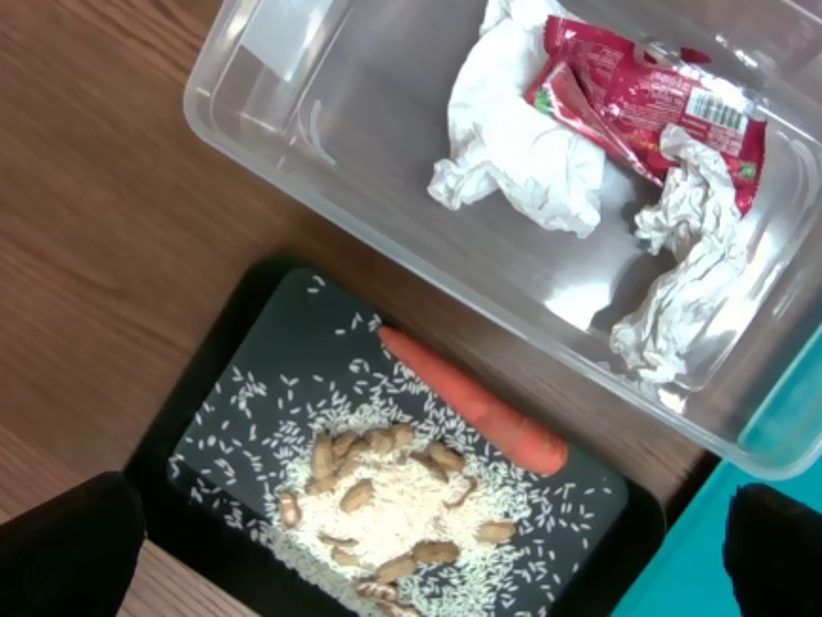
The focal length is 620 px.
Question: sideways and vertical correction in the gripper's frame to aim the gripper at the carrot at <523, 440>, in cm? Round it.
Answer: right by 5, then down by 15

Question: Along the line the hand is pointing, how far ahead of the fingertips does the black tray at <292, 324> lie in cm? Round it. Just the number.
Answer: 25

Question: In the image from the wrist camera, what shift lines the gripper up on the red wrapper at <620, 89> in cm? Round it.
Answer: right by 9, then up by 3

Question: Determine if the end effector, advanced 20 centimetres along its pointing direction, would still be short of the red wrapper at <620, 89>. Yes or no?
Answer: Yes

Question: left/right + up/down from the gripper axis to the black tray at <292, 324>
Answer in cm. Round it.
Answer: left by 9, then down by 11

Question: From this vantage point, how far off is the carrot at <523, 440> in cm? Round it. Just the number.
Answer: 34

